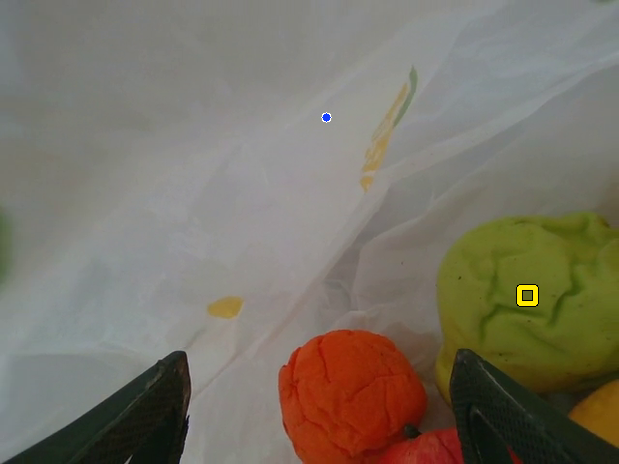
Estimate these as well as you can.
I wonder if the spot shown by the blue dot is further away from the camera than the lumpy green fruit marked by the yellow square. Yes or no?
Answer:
yes
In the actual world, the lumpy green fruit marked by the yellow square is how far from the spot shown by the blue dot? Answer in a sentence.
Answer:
The vector from the lumpy green fruit marked by the yellow square to the spot shown by the blue dot has a length of 225 millimeters.
